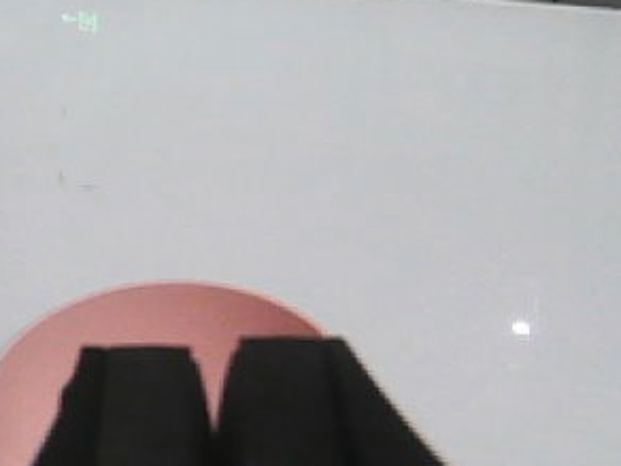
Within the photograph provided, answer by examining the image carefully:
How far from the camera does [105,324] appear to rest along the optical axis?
16.31 inches

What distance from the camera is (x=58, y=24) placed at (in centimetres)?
81.2

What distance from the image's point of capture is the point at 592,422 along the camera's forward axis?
458 mm

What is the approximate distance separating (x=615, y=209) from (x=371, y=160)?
138 mm

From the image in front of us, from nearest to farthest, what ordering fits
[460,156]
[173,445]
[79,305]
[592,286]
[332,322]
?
1. [173,445]
2. [79,305]
3. [332,322]
4. [592,286]
5. [460,156]

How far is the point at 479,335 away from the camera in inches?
19.84

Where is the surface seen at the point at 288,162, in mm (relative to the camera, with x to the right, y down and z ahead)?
(-13, -42, 634)

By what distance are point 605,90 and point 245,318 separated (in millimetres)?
412

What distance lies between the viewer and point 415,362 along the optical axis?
1.585 ft

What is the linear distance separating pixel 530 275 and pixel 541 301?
0.021 meters

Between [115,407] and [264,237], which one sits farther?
[264,237]

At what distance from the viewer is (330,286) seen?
0.529 metres

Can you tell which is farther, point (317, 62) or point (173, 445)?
point (317, 62)

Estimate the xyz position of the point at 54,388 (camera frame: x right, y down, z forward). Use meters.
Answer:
(-0.098, 0.060, 0.401)

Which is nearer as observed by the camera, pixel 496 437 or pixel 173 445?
pixel 173 445

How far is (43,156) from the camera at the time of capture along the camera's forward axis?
627 mm

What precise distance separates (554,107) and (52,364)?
0.429 metres

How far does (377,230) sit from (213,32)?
302 mm

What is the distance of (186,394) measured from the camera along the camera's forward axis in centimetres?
10.3

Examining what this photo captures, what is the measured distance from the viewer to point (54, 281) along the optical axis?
51.7cm

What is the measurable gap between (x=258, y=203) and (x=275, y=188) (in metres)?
0.020

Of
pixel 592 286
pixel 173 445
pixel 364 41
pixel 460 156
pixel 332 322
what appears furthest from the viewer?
pixel 364 41

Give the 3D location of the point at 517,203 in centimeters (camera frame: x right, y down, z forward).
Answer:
(11.5, -1.8, 60.8)
